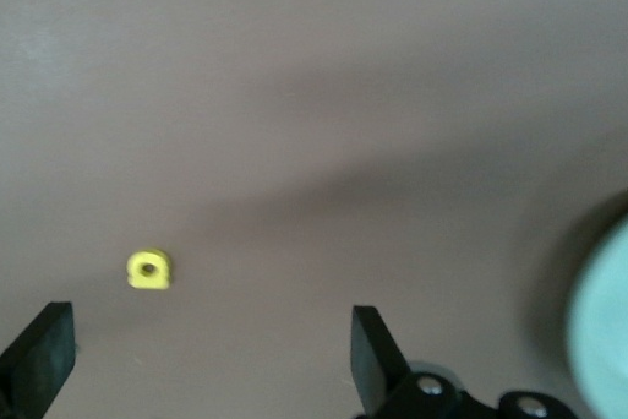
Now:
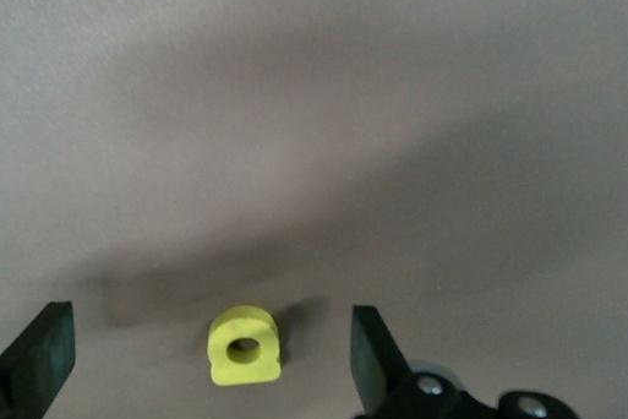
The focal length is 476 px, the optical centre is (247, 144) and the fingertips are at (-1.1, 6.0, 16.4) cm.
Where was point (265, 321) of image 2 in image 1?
[162, 257]
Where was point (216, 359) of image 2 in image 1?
[133, 273]
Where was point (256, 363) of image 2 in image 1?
[155, 278]
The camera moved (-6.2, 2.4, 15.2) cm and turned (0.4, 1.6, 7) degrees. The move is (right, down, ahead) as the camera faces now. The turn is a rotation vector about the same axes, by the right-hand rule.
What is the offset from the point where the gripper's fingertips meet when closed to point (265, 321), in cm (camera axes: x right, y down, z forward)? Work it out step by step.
Same point in image 1: (162, 257)
Lens distortion: small
Without the rotation = (162, 257) rotated by (-0.4, -1.6, -7) degrees = (163, 271)
Disparity in x = 163 - 265 = -102 px
Pixels from centre = 163 - 247 = -84 px
Depth = (focal length * move right - pixels from centre * move ahead) / disparity = (476 * (-6.2) - (-84) * 15.2) / (-102) = (-2951.2 - (-1276.8)) / (-102) = -1674.4 / (-102) = 16.4 cm
Right of the camera = (x - centre x) * depth / focal length = (265 - 247) * 16.4 / 476 = 0.6 cm
Down from the camera = (y - centre y) * depth / focal length = (321 - 144) * 16.4 / 476 = 6.1 cm
Offset = (right, down, depth) - fingertips = (0.6, 6.1, 16.4) - (-1.1, 6.0, 16.4) = (1.7, 0.1, 0.0) cm
Between the fingers? yes
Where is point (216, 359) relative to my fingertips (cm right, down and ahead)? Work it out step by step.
Same point in image 1: (133, 273)
Lens distortion: small
Without the rotation = (133, 273) rotated by (-0.4, -1.6, -7) degrees = (136, 291)
Disparity in x = 136 - 216 = -80 px
Pixels from centre = 136 - 247 = -111 px
Depth = (focal length * move right - pixels from centre * move ahead) / disparity = (476 * (-6.2) - (-111) * 15.2) / (-80) = (-2951.2 - (-1687.2)) / (-80) = -1264 / (-80) = 15.8 cm
Right of the camera = (x - centre x) * depth / focal length = (216 - 247) * 15.8 / 476 = -1.0 cm
Down from the camera = (y - centre y) * depth / focal length = (359 - 144) * 15.8 / 476 = 7.1 cm
Offset = (right, down, depth) - fingertips = (-1.0, 7.1, 15.8) - (-1.1, 6.0, 16.4) = (0.1, 1.1, -0.6) cm
Between the fingers? maybe
